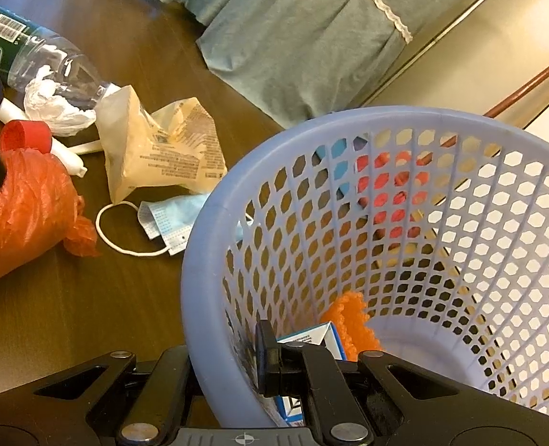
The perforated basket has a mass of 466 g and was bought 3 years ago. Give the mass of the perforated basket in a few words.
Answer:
466 g
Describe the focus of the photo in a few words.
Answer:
Mostly sharp throughout
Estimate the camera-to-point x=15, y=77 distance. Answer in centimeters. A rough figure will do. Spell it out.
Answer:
twenty-four centimetres
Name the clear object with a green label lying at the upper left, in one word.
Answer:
Bottle
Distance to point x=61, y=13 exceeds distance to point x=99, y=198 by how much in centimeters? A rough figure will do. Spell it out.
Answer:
sixteen centimetres
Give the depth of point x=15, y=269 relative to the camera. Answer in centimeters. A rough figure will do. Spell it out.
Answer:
sixteen centimetres
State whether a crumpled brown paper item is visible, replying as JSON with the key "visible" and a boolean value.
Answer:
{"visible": true}
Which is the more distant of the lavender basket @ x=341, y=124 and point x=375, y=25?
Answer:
point x=375, y=25
